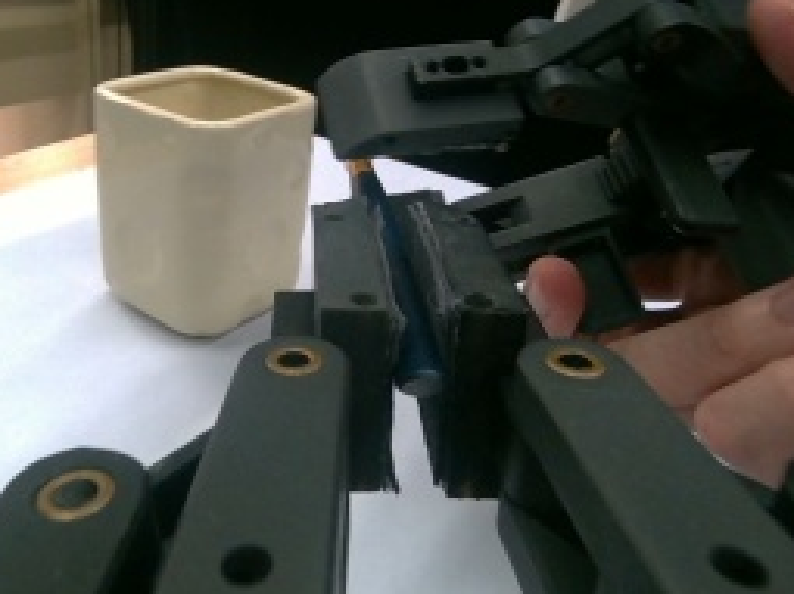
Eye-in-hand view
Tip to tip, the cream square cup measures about 137 millimeters.
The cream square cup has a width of 97 millimeters.
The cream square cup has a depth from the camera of 282 millimeters.
